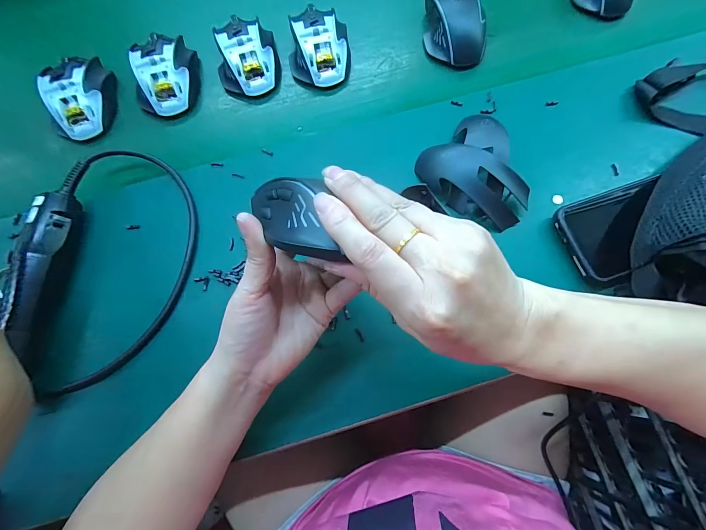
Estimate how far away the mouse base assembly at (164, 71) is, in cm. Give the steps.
Edge pixels: (162, 34), (162, 118)
True size ≈ 10.2 cm
Apparent size = 118 - 34 = 84 px
Focal length ≈ 330 px
Distance = focal length × true size / apparent size = 330 × 10.2 / 84 = 40.1 cm
